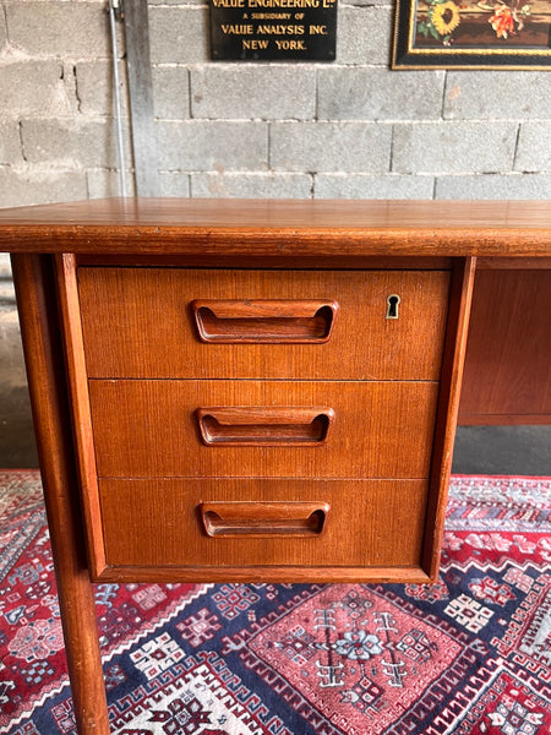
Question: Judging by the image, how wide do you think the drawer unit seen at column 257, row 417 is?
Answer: ~17.0 in

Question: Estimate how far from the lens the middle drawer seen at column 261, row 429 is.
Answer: ~36.7 in

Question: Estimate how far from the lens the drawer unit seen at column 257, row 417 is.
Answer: ~35.9 in

